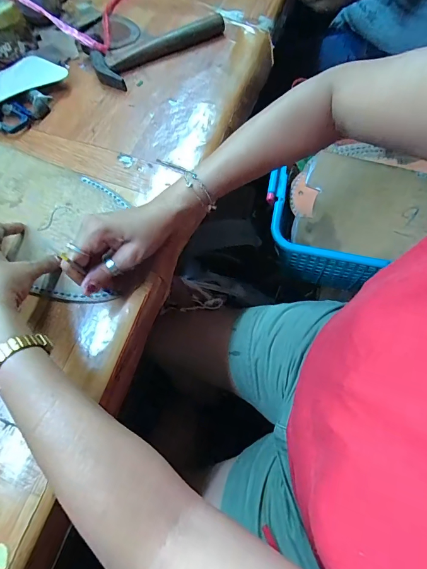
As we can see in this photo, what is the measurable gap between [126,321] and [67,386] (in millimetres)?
108

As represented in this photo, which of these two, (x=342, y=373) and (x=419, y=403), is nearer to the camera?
(x=419, y=403)

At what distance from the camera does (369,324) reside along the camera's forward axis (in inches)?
10.56

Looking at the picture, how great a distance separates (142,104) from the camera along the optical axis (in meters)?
0.499

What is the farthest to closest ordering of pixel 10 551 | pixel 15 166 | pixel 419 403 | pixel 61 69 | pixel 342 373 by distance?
pixel 61 69, pixel 15 166, pixel 10 551, pixel 342 373, pixel 419 403

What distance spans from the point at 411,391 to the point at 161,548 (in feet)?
0.618

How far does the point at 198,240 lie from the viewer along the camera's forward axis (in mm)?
825

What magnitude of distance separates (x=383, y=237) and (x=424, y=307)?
35.9 centimetres

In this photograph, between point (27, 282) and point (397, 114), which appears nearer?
point (397, 114)

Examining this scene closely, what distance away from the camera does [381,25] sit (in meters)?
0.598

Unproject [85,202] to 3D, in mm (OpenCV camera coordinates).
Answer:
(-161, -104, 433)

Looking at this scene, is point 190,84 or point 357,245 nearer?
point 190,84

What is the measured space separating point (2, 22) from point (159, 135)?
31.6 cm

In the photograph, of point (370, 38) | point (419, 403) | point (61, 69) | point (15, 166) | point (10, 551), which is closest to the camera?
point (419, 403)

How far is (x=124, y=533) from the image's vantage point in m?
0.242

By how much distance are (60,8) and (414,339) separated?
771 millimetres

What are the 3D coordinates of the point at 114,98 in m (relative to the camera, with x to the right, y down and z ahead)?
(-0.149, -0.280, 0.508)

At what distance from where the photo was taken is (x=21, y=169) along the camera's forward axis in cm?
46.2

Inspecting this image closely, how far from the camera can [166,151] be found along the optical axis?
0.459m

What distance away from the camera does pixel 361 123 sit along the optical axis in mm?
320

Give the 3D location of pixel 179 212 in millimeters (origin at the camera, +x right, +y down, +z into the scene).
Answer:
(-36, -76, 362)

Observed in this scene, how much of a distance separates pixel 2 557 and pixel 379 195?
2.070ft

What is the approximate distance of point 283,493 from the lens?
0.461 meters
